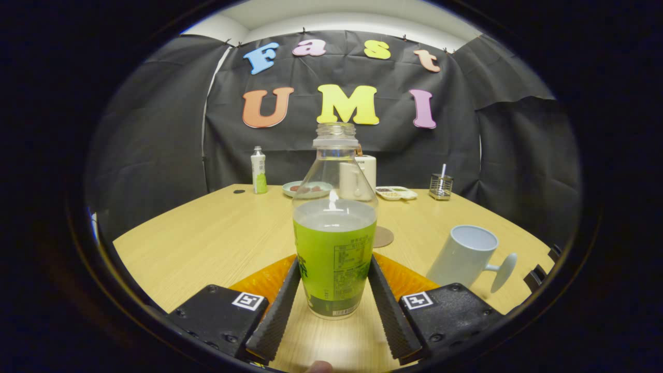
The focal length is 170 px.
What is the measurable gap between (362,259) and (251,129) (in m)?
0.930

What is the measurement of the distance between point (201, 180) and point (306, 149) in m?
0.674

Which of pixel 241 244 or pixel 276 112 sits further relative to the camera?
pixel 276 112

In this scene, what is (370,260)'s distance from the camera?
0.405ft

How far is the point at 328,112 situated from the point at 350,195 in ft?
2.700

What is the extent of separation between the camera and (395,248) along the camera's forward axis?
0.896 feet

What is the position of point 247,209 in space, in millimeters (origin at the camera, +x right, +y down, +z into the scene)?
(-268, 66, 454)

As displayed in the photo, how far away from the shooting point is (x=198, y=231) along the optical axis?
270mm

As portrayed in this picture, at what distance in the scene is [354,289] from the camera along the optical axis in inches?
4.47

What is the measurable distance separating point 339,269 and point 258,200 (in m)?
0.535

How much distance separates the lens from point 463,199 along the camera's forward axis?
1.967 feet

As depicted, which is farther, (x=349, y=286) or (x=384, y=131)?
(x=384, y=131)

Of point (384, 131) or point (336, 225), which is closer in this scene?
point (336, 225)

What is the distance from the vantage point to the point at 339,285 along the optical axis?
0.350 feet

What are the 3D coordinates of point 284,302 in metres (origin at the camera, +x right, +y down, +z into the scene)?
(-0.033, 0.082, 0.078)

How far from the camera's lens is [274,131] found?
0.789m

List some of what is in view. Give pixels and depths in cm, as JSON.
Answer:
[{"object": "small bottle", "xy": [259, 171], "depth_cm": 59.8}, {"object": "coaster", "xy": [383, 237], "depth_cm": 31.7}, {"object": "cup", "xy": [463, 256], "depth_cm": 12.4}, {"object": "bench", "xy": [206, 243], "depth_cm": 23.5}, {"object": "white jug", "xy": [359, 176], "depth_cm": 11.4}, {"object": "plate", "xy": [306, 189], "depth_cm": 11.1}]

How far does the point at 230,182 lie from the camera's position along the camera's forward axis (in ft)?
2.723
